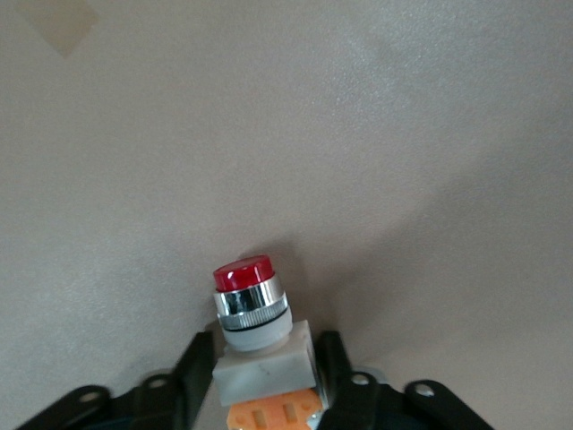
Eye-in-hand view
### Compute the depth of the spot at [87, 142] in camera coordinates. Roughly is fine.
It's roughly 15cm from the lens.

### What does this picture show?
A black two-fingered gripper is positioned around a white block topped with a red push button, above a plain greyish surface.

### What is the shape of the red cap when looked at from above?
Round

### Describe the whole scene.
At the bottom of the view, two black gripper fingers sit on either side of a white block that has an orange part at one end and a red-capped push button with a shiny metal collar at the other. The rest of the view is a mostly bare, greyish-beige surface with soft shadows. A slightly darker tan patch is visible in the upper left corner.

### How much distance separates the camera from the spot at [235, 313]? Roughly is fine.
That's 13cm.

